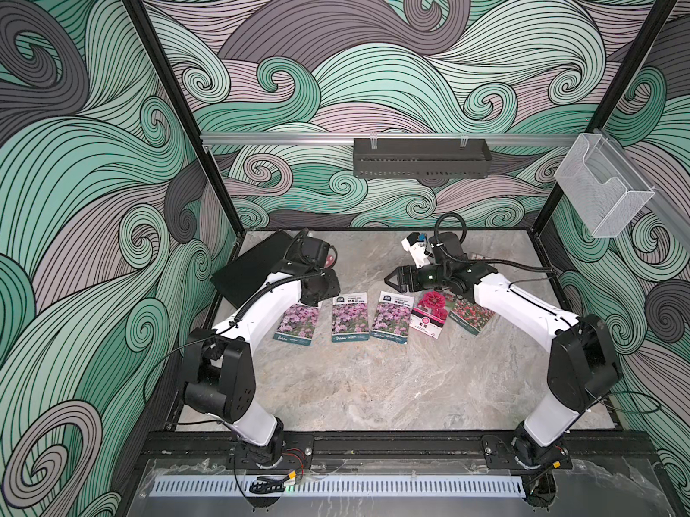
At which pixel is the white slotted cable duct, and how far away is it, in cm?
(194, 487), 71.1 cm
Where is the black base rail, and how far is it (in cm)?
(158, 451), 75.5 cm
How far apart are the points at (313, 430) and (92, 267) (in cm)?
60.3
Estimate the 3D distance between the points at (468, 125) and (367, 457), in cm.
95.2
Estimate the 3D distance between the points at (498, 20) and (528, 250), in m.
0.74
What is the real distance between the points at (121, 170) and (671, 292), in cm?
127.5
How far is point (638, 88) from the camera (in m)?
0.80
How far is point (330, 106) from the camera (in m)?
0.92
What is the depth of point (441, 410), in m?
0.81
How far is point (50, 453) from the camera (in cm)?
54.3
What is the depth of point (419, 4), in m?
0.73
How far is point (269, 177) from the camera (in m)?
1.10
